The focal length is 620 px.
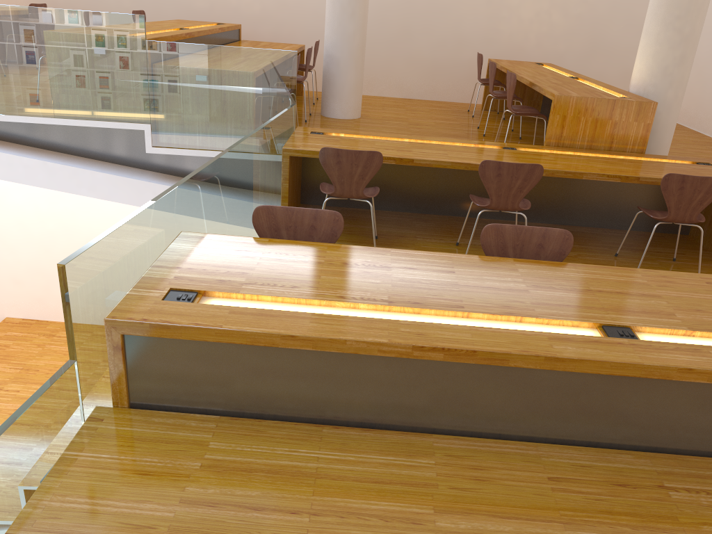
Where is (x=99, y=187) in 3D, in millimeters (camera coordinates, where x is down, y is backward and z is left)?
(-622, -4816, 2007)

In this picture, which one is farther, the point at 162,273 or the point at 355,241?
the point at 355,241

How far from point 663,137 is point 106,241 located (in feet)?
15.3

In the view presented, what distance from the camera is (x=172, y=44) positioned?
4449mm

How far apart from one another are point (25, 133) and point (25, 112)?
35cm

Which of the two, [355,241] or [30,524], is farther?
[355,241]

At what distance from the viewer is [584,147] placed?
4.70 m

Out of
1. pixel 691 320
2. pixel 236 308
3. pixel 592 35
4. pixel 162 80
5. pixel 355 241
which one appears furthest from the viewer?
pixel 592 35

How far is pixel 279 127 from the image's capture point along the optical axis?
4.20 metres

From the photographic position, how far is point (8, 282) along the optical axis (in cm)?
949

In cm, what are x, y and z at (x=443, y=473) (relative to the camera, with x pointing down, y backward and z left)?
(59, -177, -25)

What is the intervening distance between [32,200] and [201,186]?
7.36 metres

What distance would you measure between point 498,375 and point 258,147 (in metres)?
2.35

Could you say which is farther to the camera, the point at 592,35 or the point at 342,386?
the point at 592,35

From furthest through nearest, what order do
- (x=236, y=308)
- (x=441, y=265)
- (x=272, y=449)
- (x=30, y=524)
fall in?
(x=441, y=265) > (x=236, y=308) > (x=272, y=449) > (x=30, y=524)

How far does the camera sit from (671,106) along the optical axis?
16.3 feet

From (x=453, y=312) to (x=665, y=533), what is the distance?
33.2 inches

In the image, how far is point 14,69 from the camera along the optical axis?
14.7 feet

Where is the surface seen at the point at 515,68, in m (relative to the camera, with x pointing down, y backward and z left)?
(-2.07, -6.42, -1.66)

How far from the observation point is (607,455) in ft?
6.20

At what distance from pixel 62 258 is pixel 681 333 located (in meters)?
9.12

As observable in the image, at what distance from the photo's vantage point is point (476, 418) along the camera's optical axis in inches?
75.4

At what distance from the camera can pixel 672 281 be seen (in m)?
2.39
